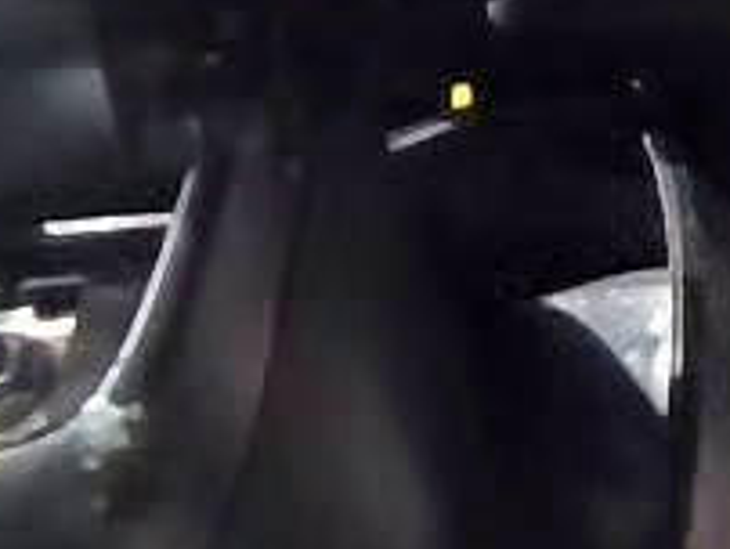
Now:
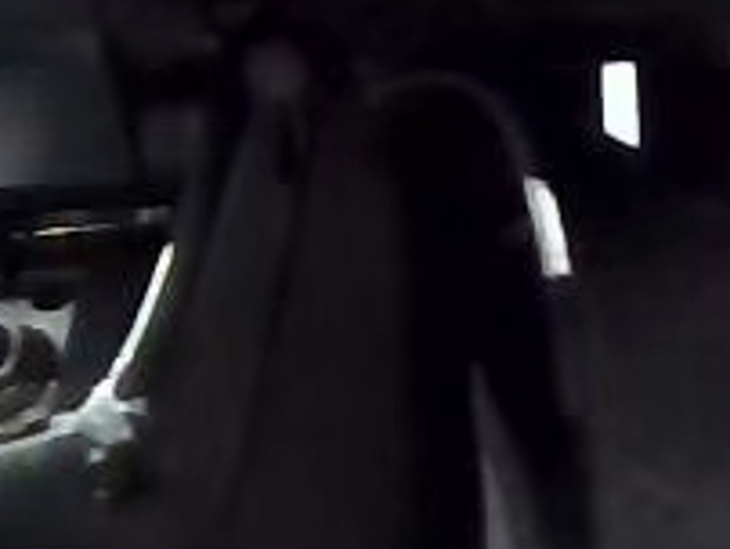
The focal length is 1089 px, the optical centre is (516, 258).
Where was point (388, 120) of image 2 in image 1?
moved
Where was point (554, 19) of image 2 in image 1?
on the gripper
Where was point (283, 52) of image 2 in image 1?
on the gripper
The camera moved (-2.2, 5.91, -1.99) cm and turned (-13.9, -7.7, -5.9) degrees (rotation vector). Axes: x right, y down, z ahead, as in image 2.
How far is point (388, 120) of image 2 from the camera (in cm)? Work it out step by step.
In image 1: it moved, so can't triangulate
Depth by eye ≈ 7.3 cm
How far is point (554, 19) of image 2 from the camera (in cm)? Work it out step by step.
In image 1: it moves with the camera, so can't triangulate
Depth by eye ≈ 6.7 cm
